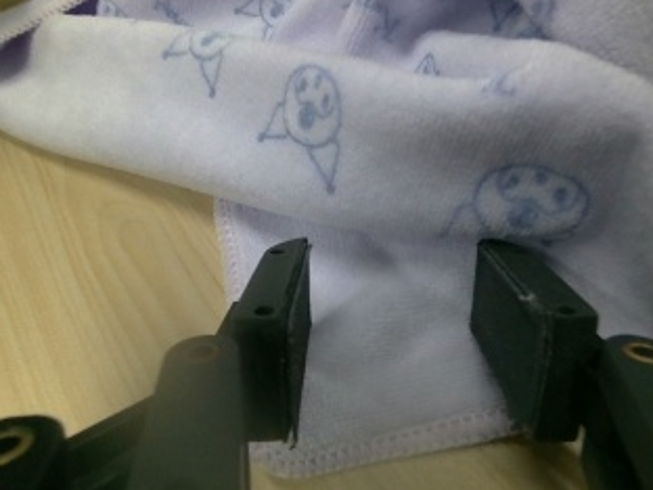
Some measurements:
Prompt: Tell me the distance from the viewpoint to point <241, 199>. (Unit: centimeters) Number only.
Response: 12.3

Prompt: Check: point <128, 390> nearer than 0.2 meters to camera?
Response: Yes

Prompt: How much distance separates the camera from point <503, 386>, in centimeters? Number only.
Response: 7.8

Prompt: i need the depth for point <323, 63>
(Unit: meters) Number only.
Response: 0.099

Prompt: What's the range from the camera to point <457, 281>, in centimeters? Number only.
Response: 9.7

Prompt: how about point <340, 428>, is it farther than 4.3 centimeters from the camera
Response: Yes

